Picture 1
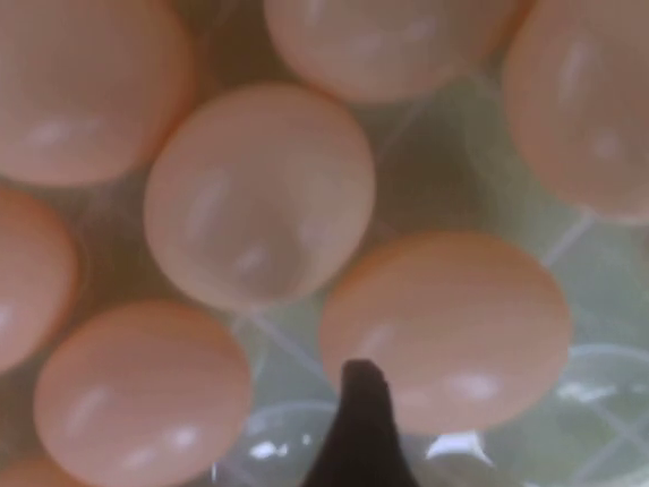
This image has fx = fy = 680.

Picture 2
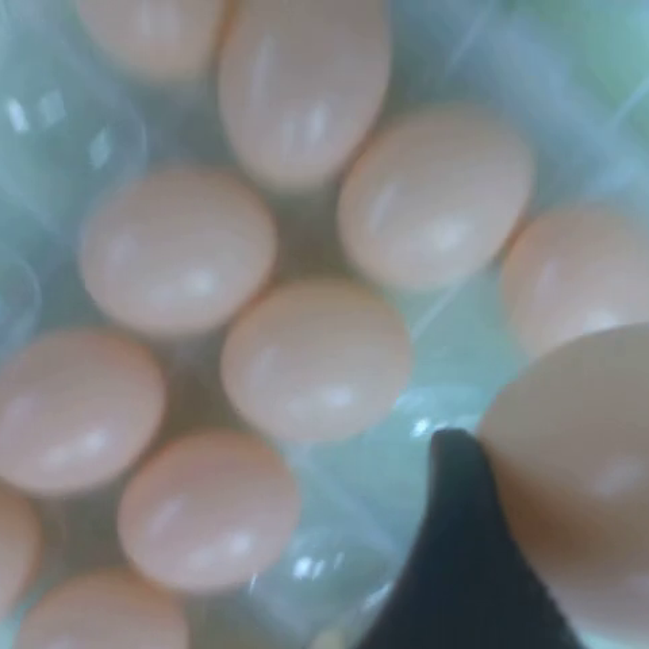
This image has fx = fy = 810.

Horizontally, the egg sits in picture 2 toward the left.
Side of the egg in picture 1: right.
